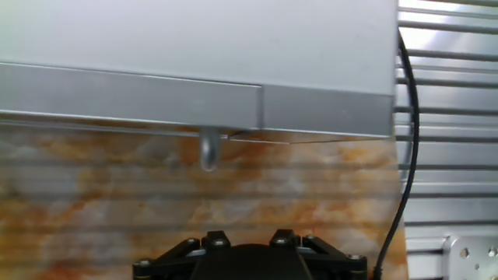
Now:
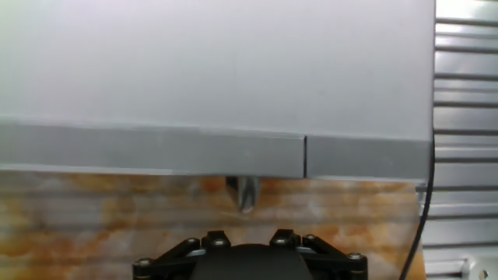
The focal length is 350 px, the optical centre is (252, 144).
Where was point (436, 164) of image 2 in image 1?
[421, 142]
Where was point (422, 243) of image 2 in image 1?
[404, 221]
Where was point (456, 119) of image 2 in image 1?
[442, 96]
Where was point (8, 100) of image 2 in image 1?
out of view
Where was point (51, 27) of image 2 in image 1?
out of view
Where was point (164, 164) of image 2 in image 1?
[108, 110]
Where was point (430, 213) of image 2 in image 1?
[413, 191]
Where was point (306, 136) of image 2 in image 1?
[262, 86]
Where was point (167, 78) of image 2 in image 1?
[112, 18]
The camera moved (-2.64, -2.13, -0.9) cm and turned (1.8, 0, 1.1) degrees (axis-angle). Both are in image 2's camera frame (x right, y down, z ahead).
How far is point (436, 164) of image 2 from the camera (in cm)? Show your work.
Match in image 1: (421, 142)
Lens distortion: small
With the camera's turn undone = (421, 142) rotated by (-1.8, 0, -1.1) degrees = (421, 150)
Shift in x = 421 - 436 = -15 px
Pixels from centre = 421 - 252 = 169 px
Depth = (focal length * move right - pixels from centre * move ahead) / shift = (350 * (-2.64) - 169 * (-0.9)) / (-15) = (-924 - (-152.1)) / (-15) = -771.9 / (-15) = 51.5 cm
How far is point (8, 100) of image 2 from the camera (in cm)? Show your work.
Match in image 1: out of view, so can't triangulate
Depth ≈ 17.8 cm
